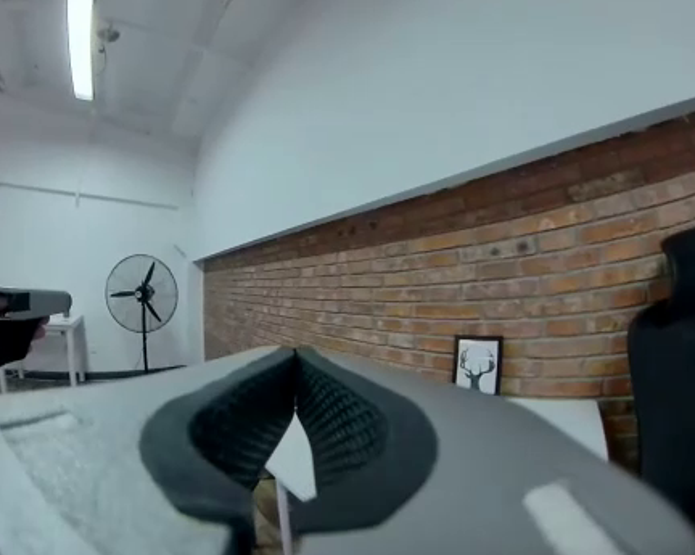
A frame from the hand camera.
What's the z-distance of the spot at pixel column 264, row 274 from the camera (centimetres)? 166.1 centimetres.
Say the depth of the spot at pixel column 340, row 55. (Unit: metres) 0.898 metres.
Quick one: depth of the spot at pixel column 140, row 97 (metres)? 1.590 metres.
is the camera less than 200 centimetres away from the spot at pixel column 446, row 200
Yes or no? Yes.
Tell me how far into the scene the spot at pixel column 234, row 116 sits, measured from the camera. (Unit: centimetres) 178.8 centimetres.
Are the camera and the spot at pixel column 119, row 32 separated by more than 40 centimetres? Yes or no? Yes.
